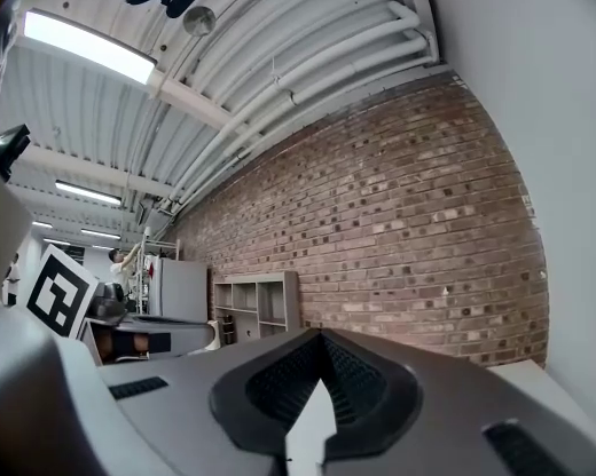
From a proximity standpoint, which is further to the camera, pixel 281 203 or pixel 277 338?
pixel 281 203

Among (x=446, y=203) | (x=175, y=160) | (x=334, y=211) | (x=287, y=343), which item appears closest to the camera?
(x=287, y=343)

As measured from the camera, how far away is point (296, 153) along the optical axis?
1365 millimetres

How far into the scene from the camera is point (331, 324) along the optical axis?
0.918 metres

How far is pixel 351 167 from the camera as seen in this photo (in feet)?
3.356

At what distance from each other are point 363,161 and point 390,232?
0.479 m

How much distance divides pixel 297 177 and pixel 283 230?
0.415m

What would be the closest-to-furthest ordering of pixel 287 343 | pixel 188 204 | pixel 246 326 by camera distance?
pixel 287 343, pixel 246 326, pixel 188 204

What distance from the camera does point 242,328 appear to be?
4.466ft

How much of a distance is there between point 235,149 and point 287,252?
1.136m

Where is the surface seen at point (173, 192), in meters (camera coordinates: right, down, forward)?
(-1.761, -0.645, 2.207)

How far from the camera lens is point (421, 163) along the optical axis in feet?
2.490

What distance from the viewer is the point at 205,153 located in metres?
1.577

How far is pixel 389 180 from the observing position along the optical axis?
0.859m

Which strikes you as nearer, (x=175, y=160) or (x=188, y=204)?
(x=175, y=160)

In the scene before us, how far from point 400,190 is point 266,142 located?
1302mm

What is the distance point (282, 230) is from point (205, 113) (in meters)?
1.307

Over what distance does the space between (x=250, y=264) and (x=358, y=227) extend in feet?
3.135

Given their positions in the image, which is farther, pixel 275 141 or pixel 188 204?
pixel 188 204

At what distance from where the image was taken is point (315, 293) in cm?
102.2

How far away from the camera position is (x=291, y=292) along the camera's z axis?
1.048 m

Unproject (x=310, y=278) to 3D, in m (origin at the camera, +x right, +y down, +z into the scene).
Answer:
(0.073, 0.255, 1.067)

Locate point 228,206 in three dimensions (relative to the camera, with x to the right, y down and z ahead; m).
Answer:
(-0.771, -0.351, 1.887)
